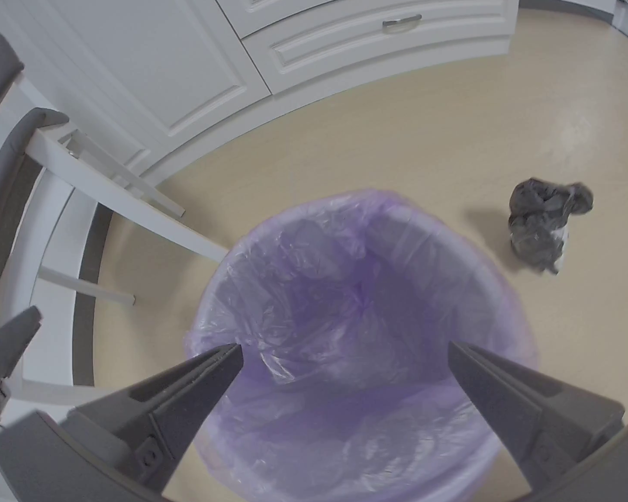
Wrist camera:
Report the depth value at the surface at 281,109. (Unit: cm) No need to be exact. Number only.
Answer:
61
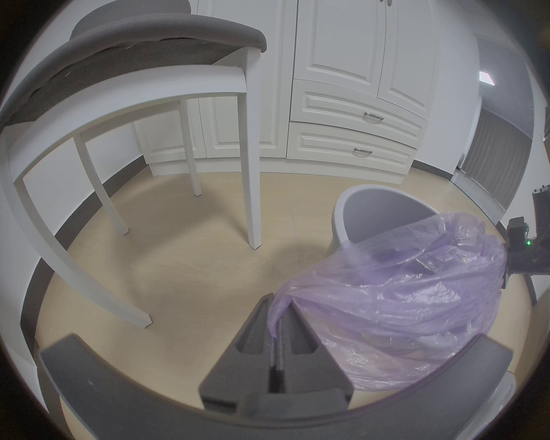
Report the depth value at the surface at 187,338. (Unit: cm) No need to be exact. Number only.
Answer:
22
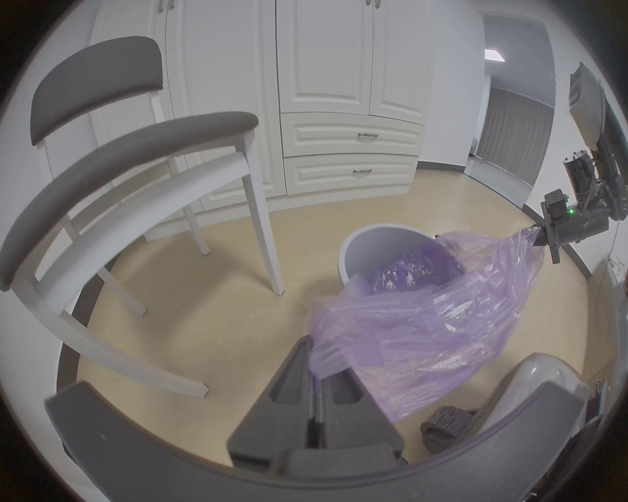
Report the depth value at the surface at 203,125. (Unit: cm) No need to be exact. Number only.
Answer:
13
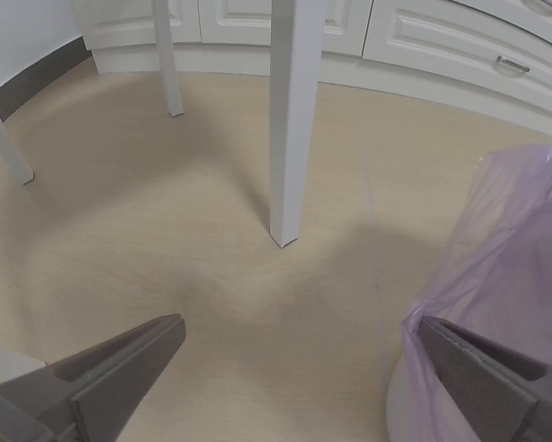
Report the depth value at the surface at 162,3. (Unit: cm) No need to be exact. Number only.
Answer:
31
